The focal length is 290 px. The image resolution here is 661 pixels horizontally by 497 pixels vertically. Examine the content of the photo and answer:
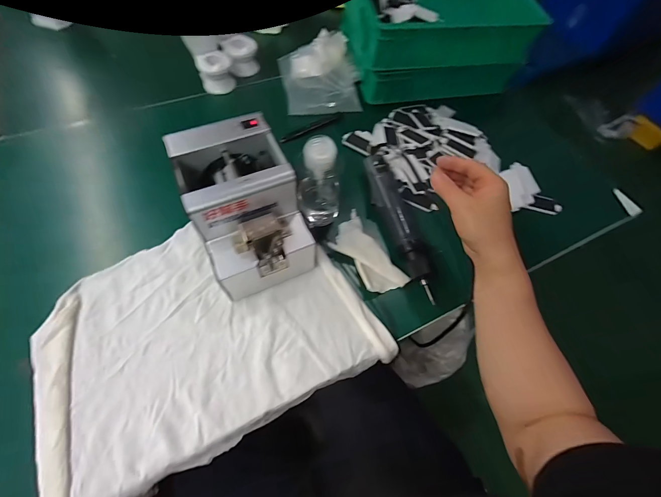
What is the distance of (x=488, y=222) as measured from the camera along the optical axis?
329 millimetres

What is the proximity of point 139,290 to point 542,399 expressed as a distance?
0.50m

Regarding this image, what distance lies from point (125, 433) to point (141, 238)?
0.69 m

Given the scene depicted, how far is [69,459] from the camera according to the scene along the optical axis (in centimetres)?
31.0

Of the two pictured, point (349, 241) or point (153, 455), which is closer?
point (153, 455)

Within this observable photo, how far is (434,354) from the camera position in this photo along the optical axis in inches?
34.37

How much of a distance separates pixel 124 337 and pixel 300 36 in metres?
0.74

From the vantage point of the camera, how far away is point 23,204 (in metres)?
0.55

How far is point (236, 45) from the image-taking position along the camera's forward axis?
620 mm

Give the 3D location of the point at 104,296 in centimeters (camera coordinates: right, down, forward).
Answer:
(-30.2, 6.4, 39.5)

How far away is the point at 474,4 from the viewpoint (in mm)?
670

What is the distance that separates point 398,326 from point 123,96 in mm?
900

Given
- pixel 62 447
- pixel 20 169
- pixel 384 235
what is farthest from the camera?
pixel 20 169

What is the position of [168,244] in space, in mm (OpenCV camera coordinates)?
(-241, -6, 439)

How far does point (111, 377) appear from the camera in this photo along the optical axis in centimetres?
35.4

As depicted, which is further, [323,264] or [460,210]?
[323,264]

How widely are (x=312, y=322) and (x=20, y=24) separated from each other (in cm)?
99.3

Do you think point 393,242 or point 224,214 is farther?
point 393,242

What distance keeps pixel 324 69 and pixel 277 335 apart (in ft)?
1.81

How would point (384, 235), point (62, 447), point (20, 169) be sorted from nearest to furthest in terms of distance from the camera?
point (62, 447)
point (384, 235)
point (20, 169)

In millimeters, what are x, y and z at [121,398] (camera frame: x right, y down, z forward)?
(-244, 175, 345)

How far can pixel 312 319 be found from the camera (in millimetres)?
408

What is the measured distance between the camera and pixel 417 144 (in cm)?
54.3
